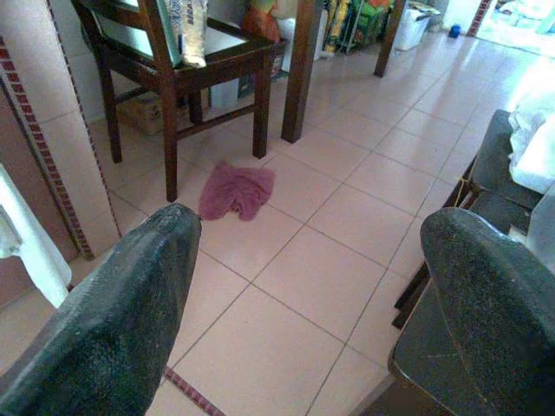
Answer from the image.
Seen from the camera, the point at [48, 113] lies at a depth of 69.1 centimetres.
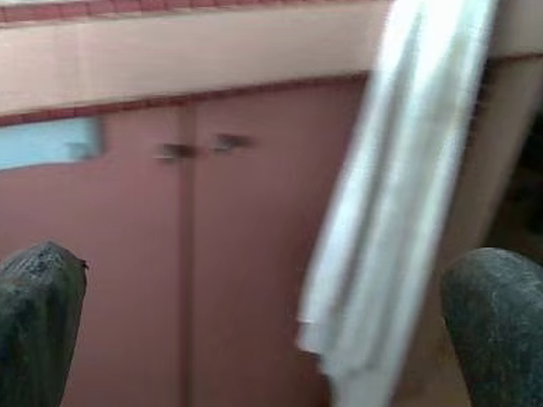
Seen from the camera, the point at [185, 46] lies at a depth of 46.8 centimetres.
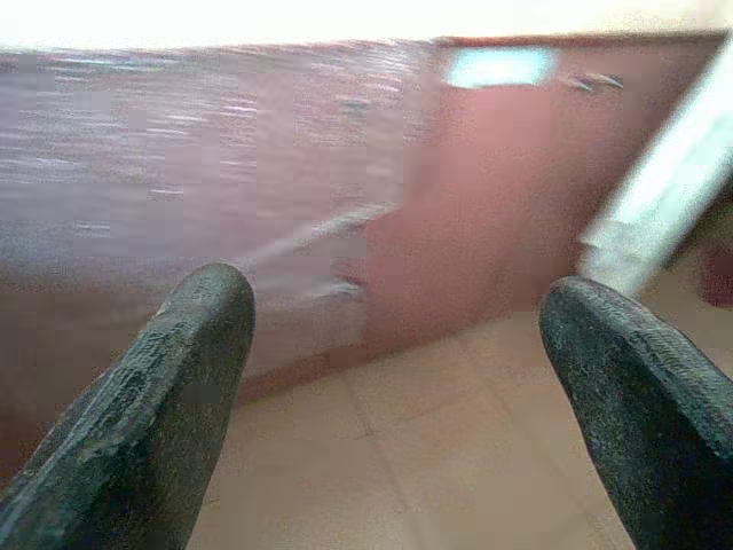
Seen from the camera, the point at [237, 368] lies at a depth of 9.2 centimetres.
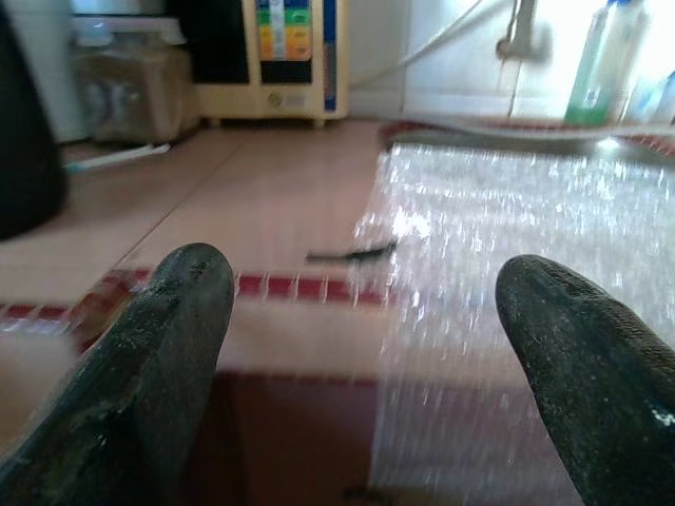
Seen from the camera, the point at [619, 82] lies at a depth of 73.0 centimetres.
